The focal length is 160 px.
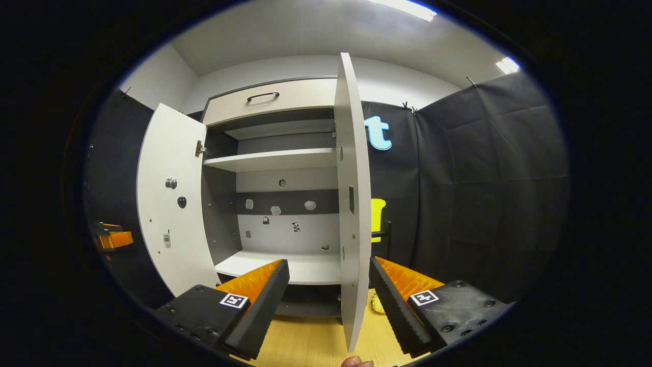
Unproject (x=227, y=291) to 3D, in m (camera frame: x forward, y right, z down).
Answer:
(0.063, -0.067, 0.074)

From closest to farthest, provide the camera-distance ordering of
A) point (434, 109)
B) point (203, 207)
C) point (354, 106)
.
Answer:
point (354, 106), point (203, 207), point (434, 109)

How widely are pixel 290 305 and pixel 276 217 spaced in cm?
45.4

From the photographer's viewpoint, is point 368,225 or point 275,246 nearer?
point 368,225

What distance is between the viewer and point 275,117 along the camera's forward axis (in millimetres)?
405

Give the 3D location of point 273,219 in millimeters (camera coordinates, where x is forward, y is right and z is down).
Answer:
(636, -228, 119)

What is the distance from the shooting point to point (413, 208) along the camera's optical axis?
2.389 ft

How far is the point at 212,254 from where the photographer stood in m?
0.396

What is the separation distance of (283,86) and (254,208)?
562mm

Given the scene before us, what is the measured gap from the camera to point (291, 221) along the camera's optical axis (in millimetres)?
647

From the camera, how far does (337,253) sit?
655 mm

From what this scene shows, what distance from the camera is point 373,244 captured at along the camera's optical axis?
0.768 m

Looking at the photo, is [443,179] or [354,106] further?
[443,179]

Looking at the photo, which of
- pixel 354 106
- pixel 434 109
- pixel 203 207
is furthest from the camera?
pixel 434 109

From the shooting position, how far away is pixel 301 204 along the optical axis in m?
0.648

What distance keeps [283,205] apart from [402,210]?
58.4 centimetres

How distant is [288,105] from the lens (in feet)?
1.157

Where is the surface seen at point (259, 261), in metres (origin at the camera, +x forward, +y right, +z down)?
(0.514, -0.265, 0.294)

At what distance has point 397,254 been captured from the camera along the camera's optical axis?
0.737 m

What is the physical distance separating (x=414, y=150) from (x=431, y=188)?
0.258 meters

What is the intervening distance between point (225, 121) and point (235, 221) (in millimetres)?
471

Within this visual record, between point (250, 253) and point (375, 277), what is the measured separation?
0.635m
